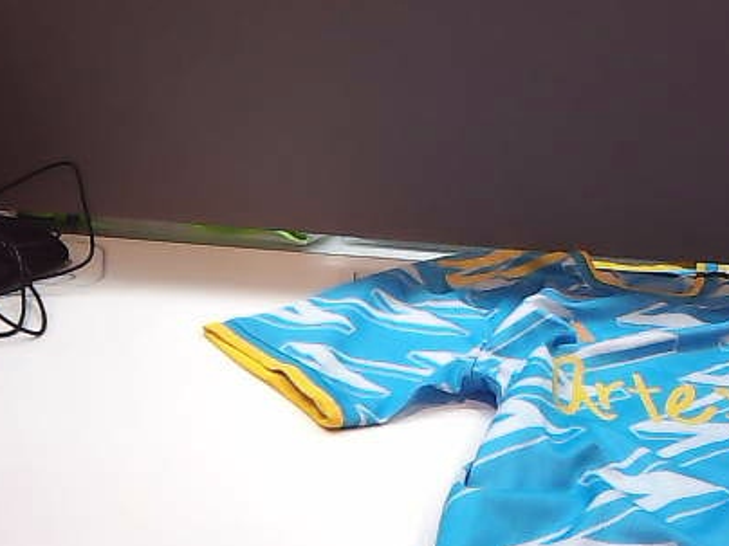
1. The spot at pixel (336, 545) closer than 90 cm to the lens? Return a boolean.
True
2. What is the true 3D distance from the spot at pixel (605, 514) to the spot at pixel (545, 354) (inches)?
7.4 in.
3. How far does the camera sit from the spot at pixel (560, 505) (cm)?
40.5 cm.
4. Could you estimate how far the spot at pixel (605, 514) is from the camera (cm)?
40.3 cm.
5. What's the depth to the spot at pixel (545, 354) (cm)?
57.8 cm.
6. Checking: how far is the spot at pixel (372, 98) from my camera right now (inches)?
27.9 in.
